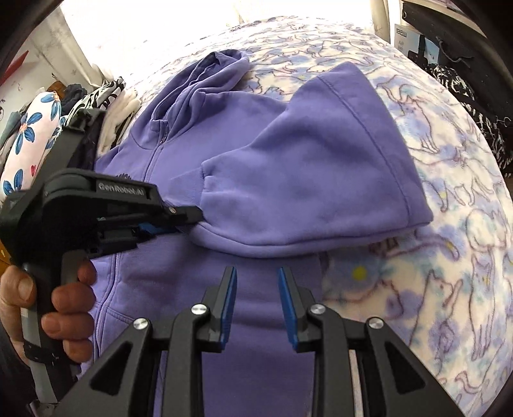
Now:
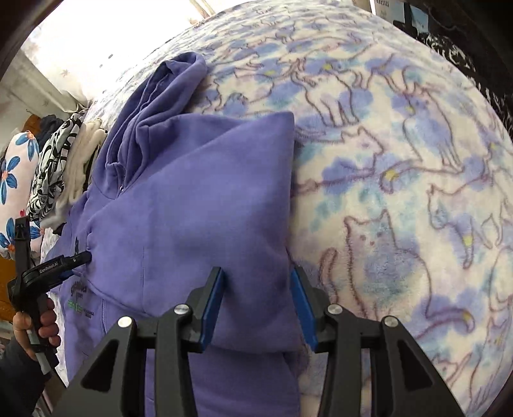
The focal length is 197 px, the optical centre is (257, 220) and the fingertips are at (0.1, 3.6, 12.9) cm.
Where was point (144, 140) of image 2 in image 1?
[198, 103]
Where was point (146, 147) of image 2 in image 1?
[197, 109]
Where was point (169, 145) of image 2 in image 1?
[217, 113]
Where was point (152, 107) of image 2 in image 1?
[206, 82]
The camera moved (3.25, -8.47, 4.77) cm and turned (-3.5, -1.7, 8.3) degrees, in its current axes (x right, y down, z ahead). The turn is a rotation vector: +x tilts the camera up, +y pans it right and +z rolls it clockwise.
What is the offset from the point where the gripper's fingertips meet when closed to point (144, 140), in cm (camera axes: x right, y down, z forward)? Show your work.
Match in image 1: (198, 103)
Lens distortion: too large to triangulate
Depth: about 20.9 cm
Right of the camera: about -14.6 cm
Down from the camera: about -10.4 cm
Offset = (right, down, depth) - fingertips = (-14.6, -10.4, 20.9) - (0.1, 3.6, 12.9) = (-14.7, -14.0, 8.0) cm
Would the fingertips close on that exact spot? no
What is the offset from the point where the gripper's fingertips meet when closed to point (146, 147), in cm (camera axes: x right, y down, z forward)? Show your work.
Match in image 1: (197, 109)
Lens distortion: too large to triangulate
Depth: about 21.8 cm
Right of the camera: about -14.8 cm
Down from the camera: about -9.8 cm
Offset = (right, down, depth) - fingertips = (-14.8, -9.8, 21.8) - (0.1, 3.6, 12.9) = (-14.9, -13.4, 8.9) cm
Would the fingertips close on that exact spot? no
